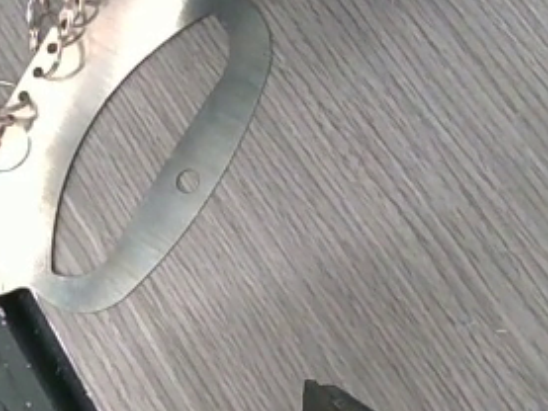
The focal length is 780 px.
Query: Determine whether the point at <129, 297> is positioned at a distance of less than 34 cm from the camera.
A: No
B: Yes
Result: B
Query: Estimate the real-world distance between the point at <169, 46> and the point at <339, 249>.
A: 16.6 cm
B: 54.9 cm
C: 30.2 cm
D: 9.1 cm
Result: D
Query: Find the distance between the point at <408, 42> and the camera.
A: 4.0 cm
B: 14.0 cm
C: 26.0 cm
D: 7.5 cm
Result: C
